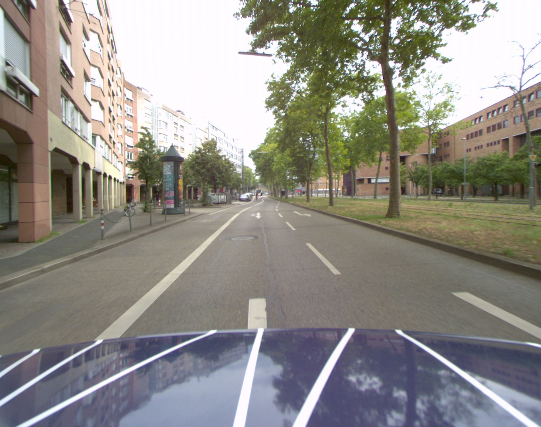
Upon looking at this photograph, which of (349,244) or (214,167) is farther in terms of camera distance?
(214,167)

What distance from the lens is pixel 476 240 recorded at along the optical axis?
7829 mm

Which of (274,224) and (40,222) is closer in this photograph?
(40,222)

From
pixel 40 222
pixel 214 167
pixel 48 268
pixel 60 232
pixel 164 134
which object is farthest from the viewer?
pixel 164 134

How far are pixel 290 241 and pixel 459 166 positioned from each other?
40299 mm

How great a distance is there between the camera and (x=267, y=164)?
53.1 meters

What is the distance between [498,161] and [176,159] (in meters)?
38.2

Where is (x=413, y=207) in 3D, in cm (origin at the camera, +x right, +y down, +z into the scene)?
(1207, -58, 2328)

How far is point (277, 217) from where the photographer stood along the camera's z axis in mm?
17887

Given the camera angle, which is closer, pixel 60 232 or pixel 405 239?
pixel 405 239

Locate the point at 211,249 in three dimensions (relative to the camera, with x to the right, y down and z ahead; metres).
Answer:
(-1.82, 1.08, 8.21)

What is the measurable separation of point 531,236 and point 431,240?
9.87 ft

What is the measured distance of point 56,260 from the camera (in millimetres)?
6841

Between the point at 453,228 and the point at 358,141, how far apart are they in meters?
35.7

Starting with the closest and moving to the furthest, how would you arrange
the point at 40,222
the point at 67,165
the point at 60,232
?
the point at 40,222 < the point at 60,232 < the point at 67,165

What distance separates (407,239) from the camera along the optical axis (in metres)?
8.29

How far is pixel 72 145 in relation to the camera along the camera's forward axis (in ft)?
41.6

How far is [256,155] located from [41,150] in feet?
177

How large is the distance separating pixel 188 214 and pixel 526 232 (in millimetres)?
18695

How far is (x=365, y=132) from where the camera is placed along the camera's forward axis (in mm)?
43214

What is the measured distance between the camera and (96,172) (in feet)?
65.0

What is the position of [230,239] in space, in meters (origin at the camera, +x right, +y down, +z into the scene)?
(-1.50, 0.93, 9.99)

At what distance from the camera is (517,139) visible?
55.5 m
